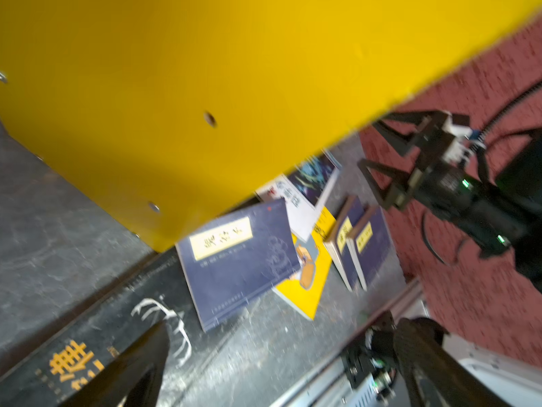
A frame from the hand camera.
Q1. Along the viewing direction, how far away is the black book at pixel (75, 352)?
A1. It's 9.4in away.

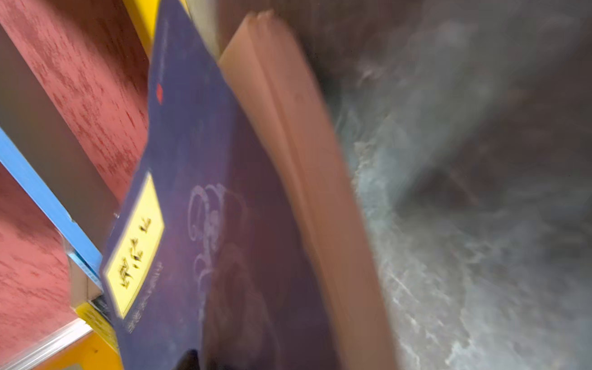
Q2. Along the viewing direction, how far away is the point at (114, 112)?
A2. It's 18.7in away.

